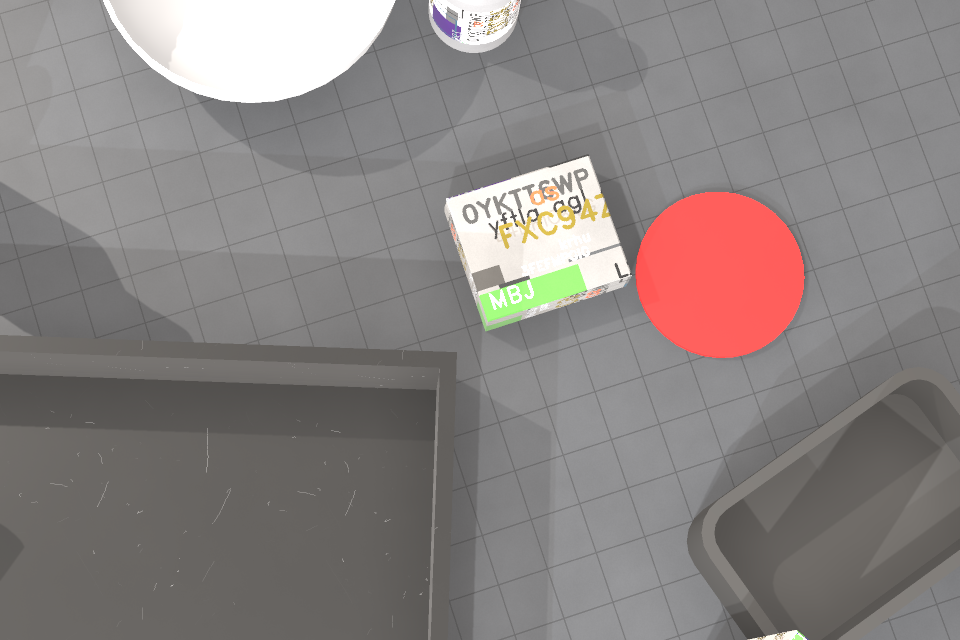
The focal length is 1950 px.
Relative to the camera, the coaster at pixel column 719, row 274 sits at a depth of 43.9 inches.
The image puts the box at pixel column 537, row 242 at a depth of 42.8 inches.
The depth at the point at column 903, row 131 is 44.9 inches.
In this image, the depth of the point at column 639, row 348 is roughly 43.6 inches.
The depth at the point at column 695, row 565 is 42.7 inches.
